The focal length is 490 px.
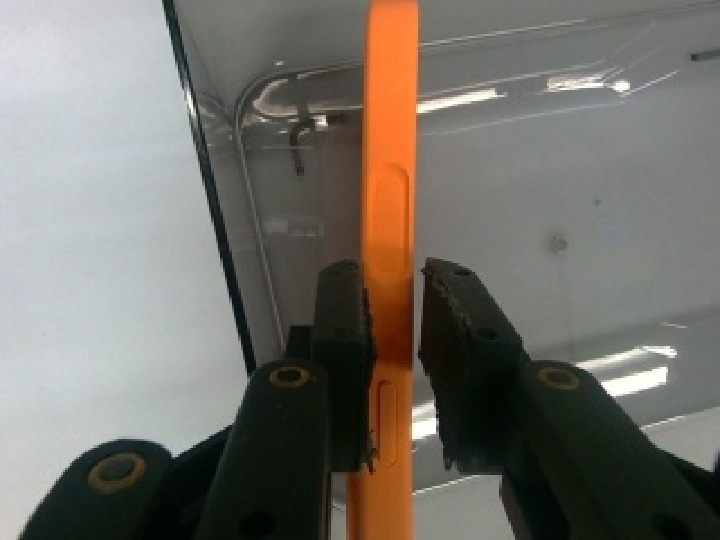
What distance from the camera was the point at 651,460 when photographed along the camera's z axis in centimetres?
5.6

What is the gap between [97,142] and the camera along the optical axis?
168 mm

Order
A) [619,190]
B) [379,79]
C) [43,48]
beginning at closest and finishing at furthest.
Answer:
[379,79]
[43,48]
[619,190]

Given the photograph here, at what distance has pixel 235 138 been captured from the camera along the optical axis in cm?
17.5

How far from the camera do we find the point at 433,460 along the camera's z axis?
19.0 centimetres

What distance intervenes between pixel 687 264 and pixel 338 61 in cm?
16.4

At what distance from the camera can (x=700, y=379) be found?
0.208 metres

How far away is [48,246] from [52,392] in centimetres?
5.2

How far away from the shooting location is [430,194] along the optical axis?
187mm

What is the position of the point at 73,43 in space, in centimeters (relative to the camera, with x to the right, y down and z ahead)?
(-9.9, -7.8, 16.5)

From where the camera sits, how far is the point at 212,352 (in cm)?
17.8

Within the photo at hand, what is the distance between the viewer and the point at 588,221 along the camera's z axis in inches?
7.74

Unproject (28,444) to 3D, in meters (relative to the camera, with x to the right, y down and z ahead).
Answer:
(-0.119, 0.062, 0.171)

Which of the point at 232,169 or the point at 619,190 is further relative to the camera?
the point at 619,190

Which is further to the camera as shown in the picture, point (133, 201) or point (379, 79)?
point (133, 201)

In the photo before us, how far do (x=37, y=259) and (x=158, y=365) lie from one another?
0.056 m

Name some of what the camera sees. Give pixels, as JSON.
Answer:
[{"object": "clear bin", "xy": [660, 226]}]

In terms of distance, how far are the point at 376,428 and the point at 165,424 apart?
11.6 centimetres
